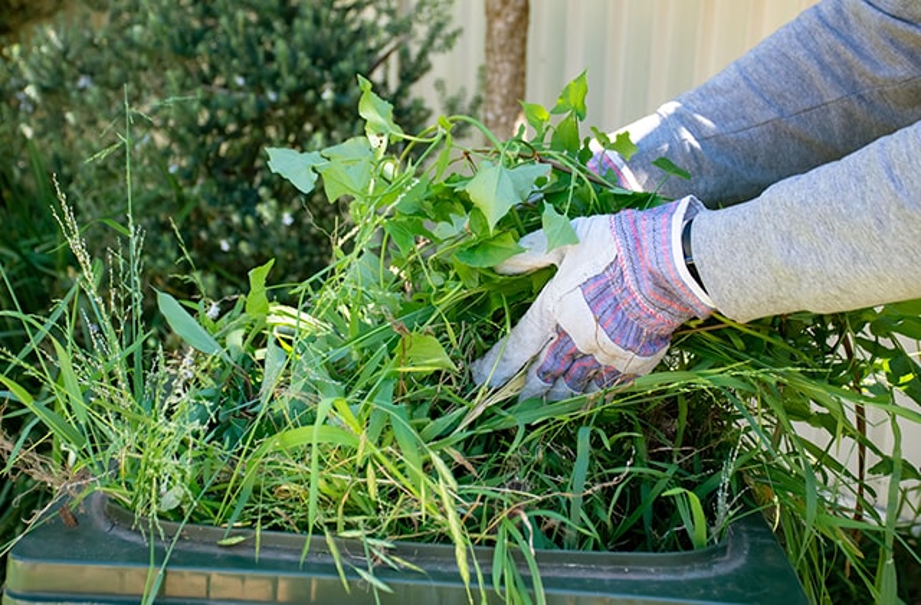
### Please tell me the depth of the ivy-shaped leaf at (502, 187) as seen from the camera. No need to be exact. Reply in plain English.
Looks like 1.2m.

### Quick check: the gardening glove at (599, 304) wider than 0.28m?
no

